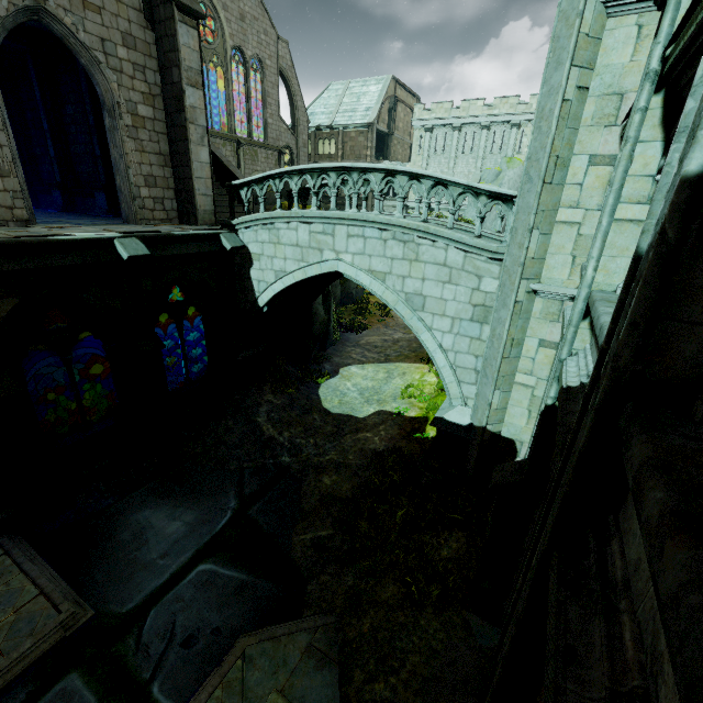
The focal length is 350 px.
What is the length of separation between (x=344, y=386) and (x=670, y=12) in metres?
12.9

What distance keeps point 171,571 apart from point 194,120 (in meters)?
12.9

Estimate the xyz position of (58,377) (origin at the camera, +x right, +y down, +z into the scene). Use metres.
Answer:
(-21.50, 1.90, 25.81)

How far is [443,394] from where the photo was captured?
1320 cm

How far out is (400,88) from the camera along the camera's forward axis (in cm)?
4647

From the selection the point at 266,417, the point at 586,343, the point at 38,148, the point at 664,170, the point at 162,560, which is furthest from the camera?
the point at 38,148

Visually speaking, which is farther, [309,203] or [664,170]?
[309,203]

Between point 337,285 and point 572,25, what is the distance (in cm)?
1423

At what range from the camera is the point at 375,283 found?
32.2 ft

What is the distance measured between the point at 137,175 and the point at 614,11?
41.0ft

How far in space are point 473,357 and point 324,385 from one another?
7.33m

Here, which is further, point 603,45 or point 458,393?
point 458,393

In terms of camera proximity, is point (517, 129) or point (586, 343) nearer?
point (586, 343)

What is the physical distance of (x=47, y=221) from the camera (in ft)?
35.5

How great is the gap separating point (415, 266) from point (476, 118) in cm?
4055

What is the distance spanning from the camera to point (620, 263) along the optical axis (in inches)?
162

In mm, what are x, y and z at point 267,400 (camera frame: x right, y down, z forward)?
(-3085, 1795, 12906)

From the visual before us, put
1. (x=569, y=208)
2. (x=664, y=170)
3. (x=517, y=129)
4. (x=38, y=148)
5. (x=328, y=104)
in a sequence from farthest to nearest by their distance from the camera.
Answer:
(x=328, y=104), (x=517, y=129), (x=38, y=148), (x=569, y=208), (x=664, y=170)

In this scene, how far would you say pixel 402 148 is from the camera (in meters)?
50.5

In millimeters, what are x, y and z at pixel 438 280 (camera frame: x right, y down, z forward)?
(2218, -1800, 8930)

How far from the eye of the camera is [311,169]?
32.5ft

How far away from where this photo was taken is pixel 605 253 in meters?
4.15

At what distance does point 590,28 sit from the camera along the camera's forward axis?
5871mm
